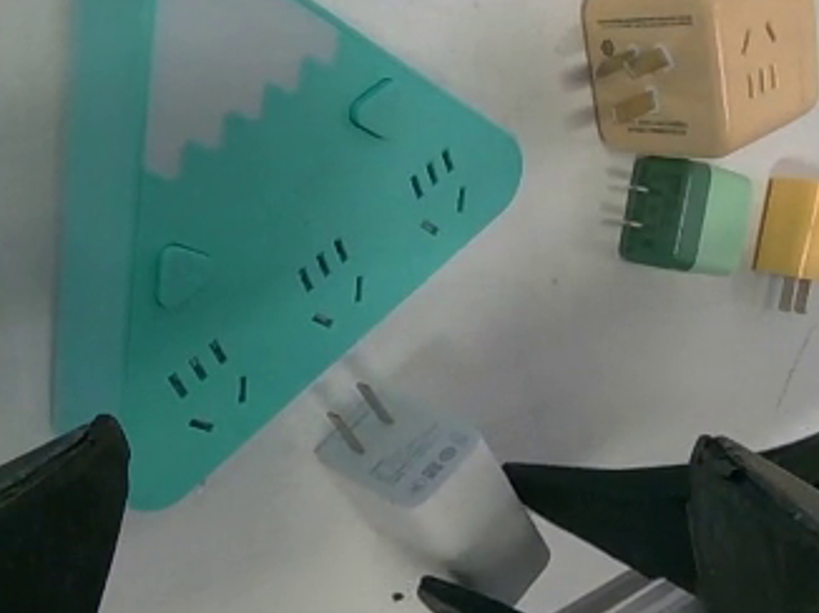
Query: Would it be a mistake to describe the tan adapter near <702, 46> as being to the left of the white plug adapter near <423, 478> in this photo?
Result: Yes.
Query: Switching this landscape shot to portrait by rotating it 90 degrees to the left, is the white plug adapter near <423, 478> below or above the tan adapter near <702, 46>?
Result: Below.
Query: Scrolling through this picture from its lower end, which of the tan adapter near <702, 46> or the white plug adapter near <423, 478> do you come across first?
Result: The white plug adapter.
